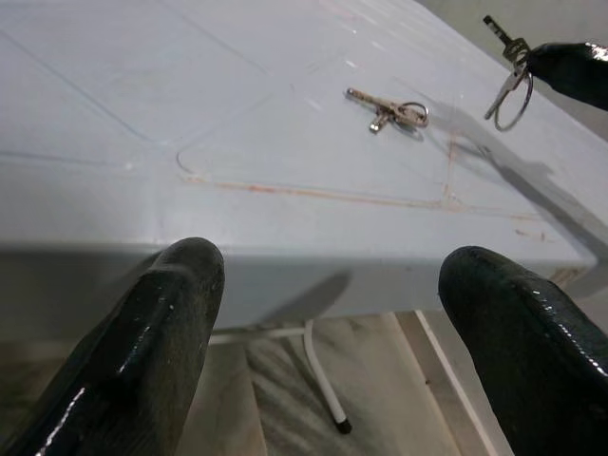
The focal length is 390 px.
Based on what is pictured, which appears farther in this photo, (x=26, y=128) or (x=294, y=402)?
(x=294, y=402)

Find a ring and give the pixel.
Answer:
(528, 93)

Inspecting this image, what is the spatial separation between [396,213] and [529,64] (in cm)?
17.4

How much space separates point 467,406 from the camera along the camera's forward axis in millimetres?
909

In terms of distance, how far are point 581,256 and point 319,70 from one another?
0.209 m

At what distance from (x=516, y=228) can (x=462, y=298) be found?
151 mm

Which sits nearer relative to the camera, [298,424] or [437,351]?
[298,424]

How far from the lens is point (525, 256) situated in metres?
0.202

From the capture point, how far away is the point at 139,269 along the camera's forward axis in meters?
0.112

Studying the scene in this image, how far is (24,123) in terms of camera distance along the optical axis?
12.7 centimetres

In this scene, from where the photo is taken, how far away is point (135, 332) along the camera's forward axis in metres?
0.061

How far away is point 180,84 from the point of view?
0.607 ft

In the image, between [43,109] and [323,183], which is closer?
[43,109]

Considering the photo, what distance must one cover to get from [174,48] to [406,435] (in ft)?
3.075

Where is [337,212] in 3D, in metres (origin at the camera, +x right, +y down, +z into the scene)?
(0.013, -0.007, 0.160)

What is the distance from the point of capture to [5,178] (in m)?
0.108

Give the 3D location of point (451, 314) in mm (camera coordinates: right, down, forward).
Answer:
(37, 22, 99)

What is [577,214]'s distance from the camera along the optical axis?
270 millimetres
